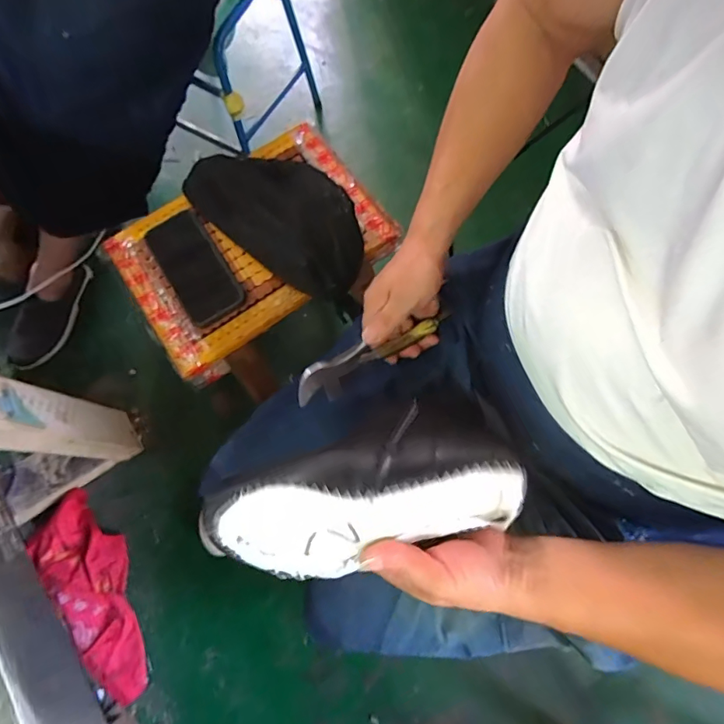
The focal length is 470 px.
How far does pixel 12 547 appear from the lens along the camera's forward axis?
0.36 meters

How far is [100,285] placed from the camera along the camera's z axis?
1.15 m

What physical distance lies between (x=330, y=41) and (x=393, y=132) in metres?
0.39

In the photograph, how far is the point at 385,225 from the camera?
647 mm

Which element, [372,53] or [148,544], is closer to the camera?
[148,544]

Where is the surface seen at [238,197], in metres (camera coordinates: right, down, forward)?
(-0.160, -0.212, 0.601)

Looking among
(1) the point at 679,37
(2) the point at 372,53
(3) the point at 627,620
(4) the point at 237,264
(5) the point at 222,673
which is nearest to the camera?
(1) the point at 679,37

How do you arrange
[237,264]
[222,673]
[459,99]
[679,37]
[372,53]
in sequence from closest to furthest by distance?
[679,37] < [459,99] < [237,264] < [222,673] < [372,53]

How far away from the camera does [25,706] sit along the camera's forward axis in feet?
1.00

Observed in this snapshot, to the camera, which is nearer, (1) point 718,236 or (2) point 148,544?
(1) point 718,236

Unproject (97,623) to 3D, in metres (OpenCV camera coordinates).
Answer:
(-0.531, 0.525, 0.939)

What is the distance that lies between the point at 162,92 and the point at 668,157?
2.808 feet

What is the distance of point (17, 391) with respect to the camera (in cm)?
71.3

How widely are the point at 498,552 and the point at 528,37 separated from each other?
1.362 feet

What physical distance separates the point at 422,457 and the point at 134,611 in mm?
907

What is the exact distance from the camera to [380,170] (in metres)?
1.29

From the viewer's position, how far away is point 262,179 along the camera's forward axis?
630 mm

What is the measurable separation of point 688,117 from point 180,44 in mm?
849

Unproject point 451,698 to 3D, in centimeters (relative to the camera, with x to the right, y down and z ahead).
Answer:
(17.3, 65.3, 90.8)

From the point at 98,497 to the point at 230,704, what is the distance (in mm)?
490

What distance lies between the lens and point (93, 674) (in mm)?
919

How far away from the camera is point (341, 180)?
0.67m

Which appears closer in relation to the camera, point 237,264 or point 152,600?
point 237,264
